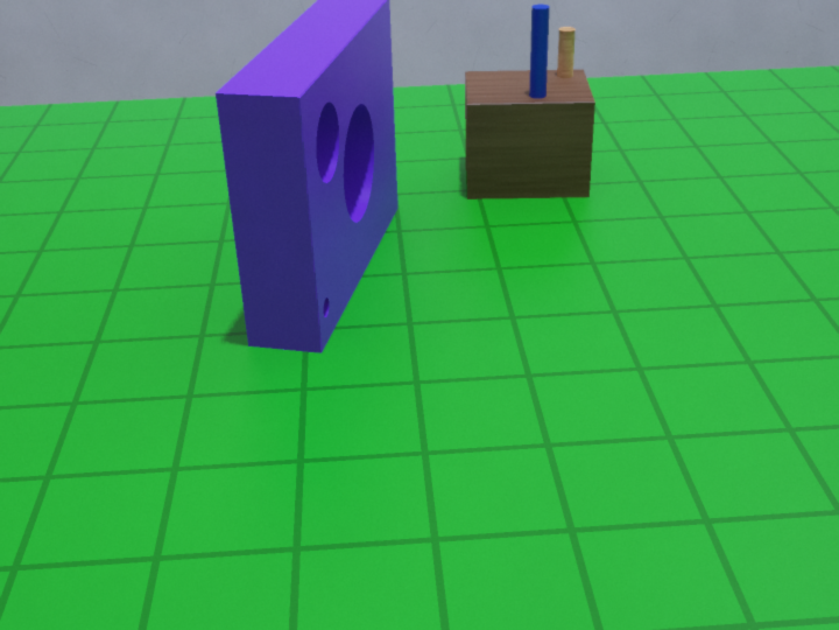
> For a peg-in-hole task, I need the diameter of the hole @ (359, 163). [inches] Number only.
2
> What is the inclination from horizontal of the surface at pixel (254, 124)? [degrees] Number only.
90
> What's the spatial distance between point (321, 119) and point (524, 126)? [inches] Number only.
6
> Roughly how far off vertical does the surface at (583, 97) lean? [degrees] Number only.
88
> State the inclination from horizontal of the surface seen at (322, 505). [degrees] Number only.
0
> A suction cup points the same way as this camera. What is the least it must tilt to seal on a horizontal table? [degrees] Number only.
59
